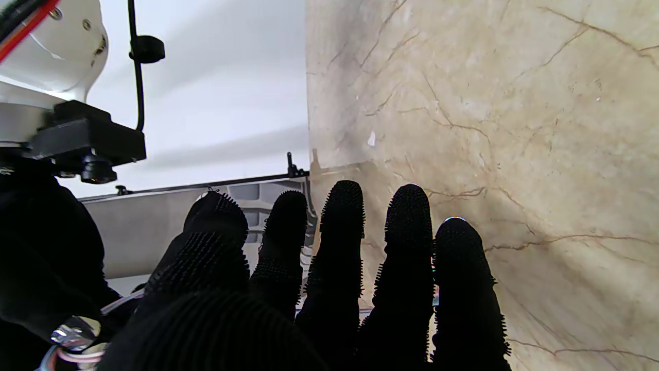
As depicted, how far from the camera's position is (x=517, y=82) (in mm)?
164

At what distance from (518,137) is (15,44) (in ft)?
0.914

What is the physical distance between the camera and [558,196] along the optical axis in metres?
0.150

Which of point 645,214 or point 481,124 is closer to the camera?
point 645,214

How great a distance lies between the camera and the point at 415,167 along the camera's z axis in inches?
11.19

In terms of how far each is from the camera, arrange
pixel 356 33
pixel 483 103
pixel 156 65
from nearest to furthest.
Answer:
pixel 483 103
pixel 356 33
pixel 156 65

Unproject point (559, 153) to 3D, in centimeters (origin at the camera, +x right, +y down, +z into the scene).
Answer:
(12.5, -2.2, 14.6)

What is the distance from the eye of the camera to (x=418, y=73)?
0.847 feet

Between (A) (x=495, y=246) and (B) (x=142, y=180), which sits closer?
(A) (x=495, y=246)

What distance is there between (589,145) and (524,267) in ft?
0.270

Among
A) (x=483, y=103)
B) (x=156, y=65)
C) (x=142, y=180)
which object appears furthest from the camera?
(x=142, y=180)

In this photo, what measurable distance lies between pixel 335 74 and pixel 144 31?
1139 mm

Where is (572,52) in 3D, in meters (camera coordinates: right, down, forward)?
(0.121, -0.069, 0.134)

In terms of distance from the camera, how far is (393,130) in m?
0.319

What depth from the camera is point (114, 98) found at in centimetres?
132.3

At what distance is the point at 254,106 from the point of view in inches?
57.06

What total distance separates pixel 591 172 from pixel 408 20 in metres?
0.205

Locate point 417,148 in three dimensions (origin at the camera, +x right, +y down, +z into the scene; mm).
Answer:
(94, -46, 277)

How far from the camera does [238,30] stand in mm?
1226

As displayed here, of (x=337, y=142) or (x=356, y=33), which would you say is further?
(x=337, y=142)

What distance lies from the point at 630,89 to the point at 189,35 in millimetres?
1453

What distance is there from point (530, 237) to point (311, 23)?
0.608 meters

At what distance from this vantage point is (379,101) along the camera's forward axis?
1.121 ft
